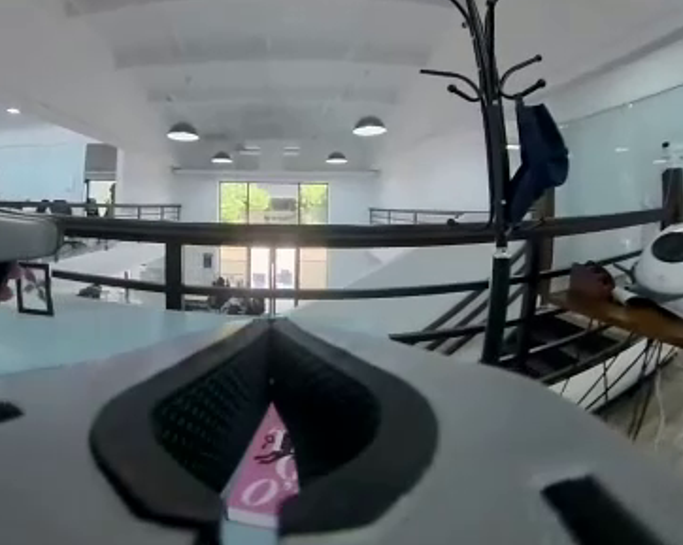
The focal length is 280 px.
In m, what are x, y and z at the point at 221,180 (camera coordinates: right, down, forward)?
(-3.175, -2.377, 6.838)

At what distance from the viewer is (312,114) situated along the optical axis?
18.759 ft

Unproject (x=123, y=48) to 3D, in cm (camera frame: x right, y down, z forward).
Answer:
(-334.7, -335.5, 261.9)

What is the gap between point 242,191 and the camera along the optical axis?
22.782 ft

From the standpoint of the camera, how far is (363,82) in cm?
450.6

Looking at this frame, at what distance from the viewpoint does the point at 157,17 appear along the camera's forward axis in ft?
7.271

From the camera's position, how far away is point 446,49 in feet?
11.418

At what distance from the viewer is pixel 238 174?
22.259ft

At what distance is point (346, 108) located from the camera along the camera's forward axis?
5.504 meters

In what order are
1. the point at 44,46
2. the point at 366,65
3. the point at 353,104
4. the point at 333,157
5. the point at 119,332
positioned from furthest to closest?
the point at 333,157
the point at 353,104
the point at 366,65
the point at 44,46
the point at 119,332

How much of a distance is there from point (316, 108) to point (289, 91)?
87.6cm

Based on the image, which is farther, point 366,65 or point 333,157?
point 333,157

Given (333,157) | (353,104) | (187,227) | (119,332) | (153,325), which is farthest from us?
(333,157)

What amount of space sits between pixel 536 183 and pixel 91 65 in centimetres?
546.5

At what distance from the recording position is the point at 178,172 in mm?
6538

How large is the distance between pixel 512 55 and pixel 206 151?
265.02 inches

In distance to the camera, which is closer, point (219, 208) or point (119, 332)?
point (119, 332)

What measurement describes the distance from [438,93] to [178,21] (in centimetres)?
419.9

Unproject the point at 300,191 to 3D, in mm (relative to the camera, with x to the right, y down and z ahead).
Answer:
(-1014, -2073, 7138)

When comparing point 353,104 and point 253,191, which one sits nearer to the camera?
point 353,104

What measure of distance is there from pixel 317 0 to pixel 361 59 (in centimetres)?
152.2

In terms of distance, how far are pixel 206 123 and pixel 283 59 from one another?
2895mm

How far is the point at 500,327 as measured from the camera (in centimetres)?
73.2
